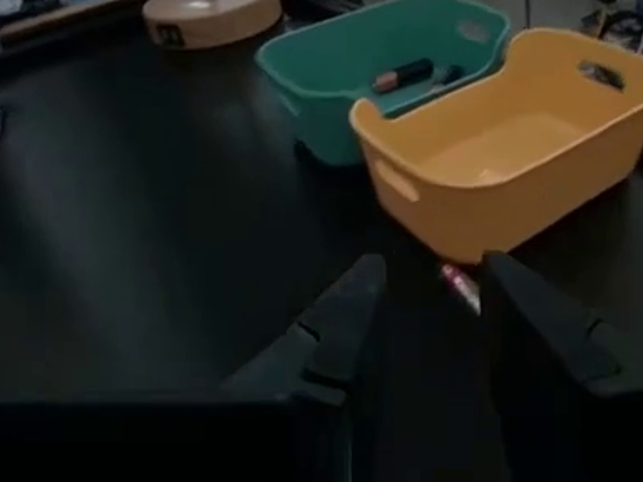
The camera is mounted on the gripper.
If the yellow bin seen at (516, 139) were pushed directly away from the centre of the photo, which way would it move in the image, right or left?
Right.
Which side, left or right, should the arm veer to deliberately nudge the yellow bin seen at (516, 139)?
Right.
